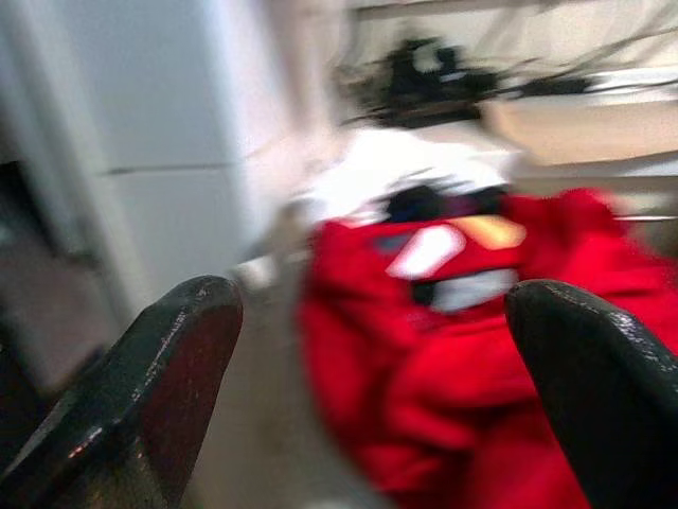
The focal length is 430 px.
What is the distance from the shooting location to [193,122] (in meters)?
0.344

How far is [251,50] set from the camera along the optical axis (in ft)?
1.194

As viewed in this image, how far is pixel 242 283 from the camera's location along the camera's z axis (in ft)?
1.319

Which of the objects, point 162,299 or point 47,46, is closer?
point 162,299

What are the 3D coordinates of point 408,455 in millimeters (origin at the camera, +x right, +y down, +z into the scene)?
(33, 98, 217)

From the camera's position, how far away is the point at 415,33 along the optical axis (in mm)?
881

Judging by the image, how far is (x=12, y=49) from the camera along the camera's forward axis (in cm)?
32.2

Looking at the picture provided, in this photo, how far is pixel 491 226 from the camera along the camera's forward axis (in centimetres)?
32.6

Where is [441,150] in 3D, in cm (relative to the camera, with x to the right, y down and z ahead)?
(9.5, -10.9, 41.2)

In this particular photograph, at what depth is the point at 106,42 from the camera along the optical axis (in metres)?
0.324

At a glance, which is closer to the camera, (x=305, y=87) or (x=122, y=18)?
(x=122, y=18)

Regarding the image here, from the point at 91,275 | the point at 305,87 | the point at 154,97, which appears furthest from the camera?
the point at 305,87

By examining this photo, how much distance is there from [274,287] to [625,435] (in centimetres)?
30.7

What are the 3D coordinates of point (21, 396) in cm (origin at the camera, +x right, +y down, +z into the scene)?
(-27.2, 11.2, 35.8)

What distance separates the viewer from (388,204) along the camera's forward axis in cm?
36.5

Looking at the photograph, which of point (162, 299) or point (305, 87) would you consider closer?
point (162, 299)

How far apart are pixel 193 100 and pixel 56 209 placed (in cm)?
16.5

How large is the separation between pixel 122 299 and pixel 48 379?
92 millimetres

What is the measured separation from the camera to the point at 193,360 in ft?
0.240

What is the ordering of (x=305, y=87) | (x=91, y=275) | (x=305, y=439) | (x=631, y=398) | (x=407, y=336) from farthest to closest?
(x=305, y=87)
(x=91, y=275)
(x=305, y=439)
(x=407, y=336)
(x=631, y=398)

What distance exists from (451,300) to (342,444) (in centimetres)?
12.1

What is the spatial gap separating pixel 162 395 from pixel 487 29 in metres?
0.990

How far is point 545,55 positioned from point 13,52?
0.901 m
